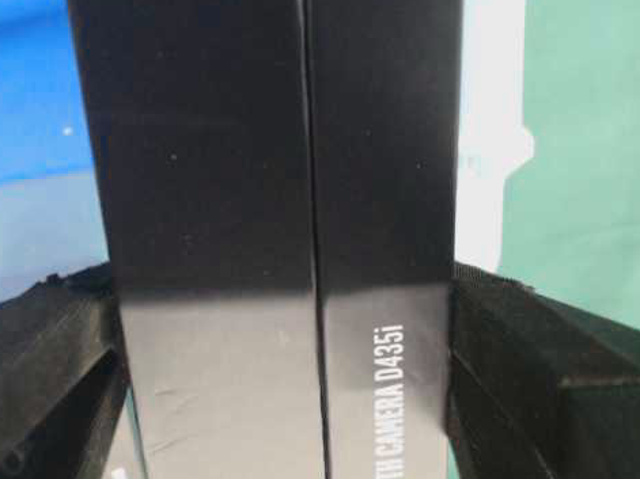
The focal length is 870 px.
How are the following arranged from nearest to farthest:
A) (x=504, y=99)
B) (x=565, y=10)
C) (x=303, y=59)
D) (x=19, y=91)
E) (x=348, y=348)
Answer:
(x=303, y=59) → (x=348, y=348) → (x=504, y=99) → (x=19, y=91) → (x=565, y=10)

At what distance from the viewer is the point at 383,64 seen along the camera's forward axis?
11.9 cm

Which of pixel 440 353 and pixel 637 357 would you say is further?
pixel 440 353

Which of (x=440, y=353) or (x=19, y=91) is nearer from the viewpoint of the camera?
(x=440, y=353)

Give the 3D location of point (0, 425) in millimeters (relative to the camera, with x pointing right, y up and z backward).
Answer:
(-38, -22, -103)

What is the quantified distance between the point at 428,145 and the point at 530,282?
17.10 inches

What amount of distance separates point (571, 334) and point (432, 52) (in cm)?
4.1

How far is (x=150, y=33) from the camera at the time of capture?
0.114 metres

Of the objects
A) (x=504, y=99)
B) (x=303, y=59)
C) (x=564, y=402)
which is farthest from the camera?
(x=504, y=99)

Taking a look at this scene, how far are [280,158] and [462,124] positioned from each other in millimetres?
176

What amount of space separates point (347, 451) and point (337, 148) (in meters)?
0.054

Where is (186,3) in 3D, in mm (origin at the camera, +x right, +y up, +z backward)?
(-17, 30, -112)

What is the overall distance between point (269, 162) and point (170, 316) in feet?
0.095

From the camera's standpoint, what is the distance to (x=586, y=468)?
94 millimetres

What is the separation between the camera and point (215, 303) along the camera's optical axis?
0.133 m

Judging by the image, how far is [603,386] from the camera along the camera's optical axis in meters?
0.097

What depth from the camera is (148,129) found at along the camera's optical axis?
120 millimetres

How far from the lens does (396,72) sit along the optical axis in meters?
0.120

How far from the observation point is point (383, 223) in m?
0.130

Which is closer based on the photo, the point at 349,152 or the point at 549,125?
the point at 349,152

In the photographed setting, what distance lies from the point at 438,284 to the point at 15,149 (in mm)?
291

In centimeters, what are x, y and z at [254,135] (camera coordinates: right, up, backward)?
(-0.9, 1.5, -12.2)

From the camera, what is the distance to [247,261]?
0.131 m
